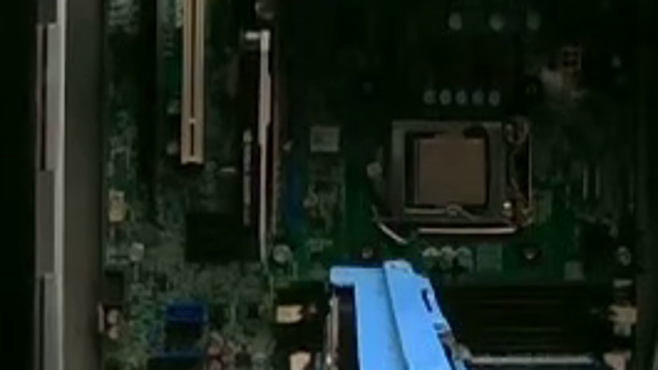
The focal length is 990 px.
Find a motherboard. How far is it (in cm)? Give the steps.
Pixel: (368, 85)
Opposite edges: (109, 156), (642, 161)
Size in the image = √((642 − 109)² + (161 − 156)²) = 533 px
Physical size ≈ 24.5 cm
Distance from the camera = focal length × physical size / size in the image = 990 × 24.5 / 533 = 45.5 cm
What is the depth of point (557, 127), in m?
0.451
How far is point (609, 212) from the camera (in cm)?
45.1
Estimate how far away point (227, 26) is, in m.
0.444
